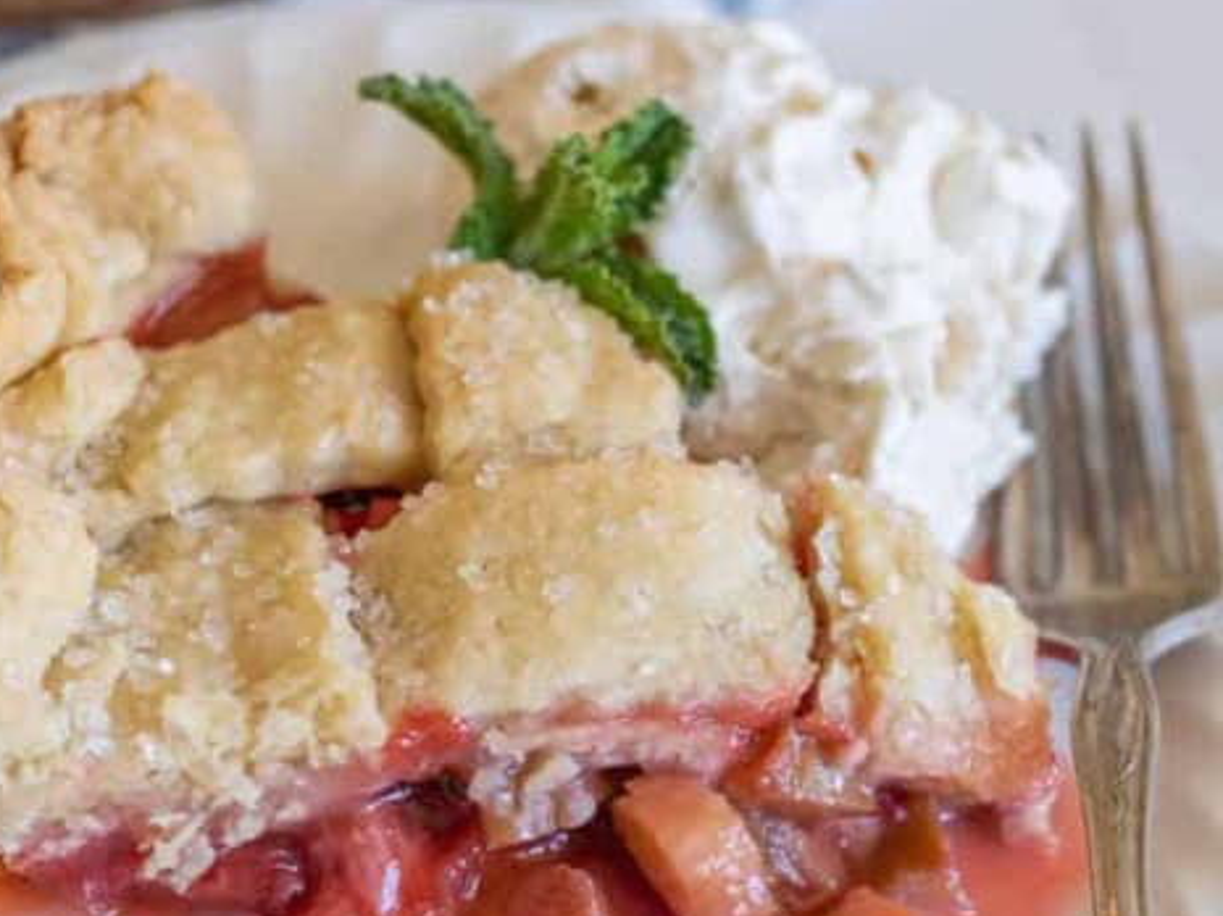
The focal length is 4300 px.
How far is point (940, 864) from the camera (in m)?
0.44
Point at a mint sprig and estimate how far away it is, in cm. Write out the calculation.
Pixel: (574, 214)
Edges: (387, 72), (716, 348)
Size in the image = sqrt((716 - 387)^2 + (348 - 72)^2) = 429 px
Physical size ≈ 4.6 cm
Depth = focal length * physical size / size in the image = 4300 * 4.6 / 429 = 46.1 cm
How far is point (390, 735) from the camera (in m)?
0.43
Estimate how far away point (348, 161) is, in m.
0.52
